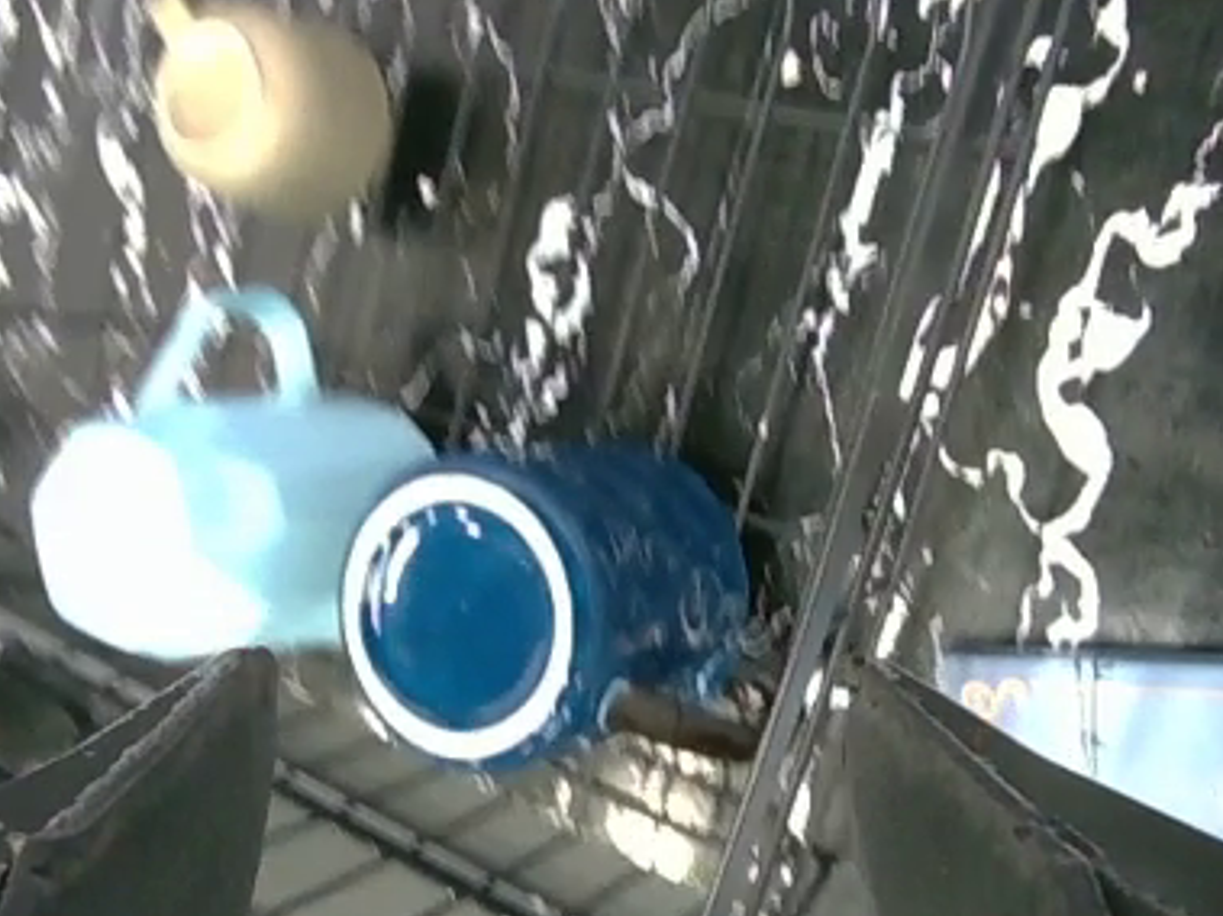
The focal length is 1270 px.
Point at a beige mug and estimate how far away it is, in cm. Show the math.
Pixel: (275, 111)
Edges: (157, 82), (391, 144)
Span in pixels = √((391 - 157)² + (144 - 82)²) = 242 px
Actual span ≈ 7.6 cm
Depth = focal length × actual span / span in pixels = 1270 × 7.6 / 242 = 39.9 cm
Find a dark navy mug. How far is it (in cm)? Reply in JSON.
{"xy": [521, 588], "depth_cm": 31.2}
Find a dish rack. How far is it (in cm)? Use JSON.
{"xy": [656, 872], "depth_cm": 41.7}
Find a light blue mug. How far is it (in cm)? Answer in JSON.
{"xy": [198, 517], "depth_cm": 33.4}
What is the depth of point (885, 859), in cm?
12.8
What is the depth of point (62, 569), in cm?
35.2
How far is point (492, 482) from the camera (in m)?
0.312
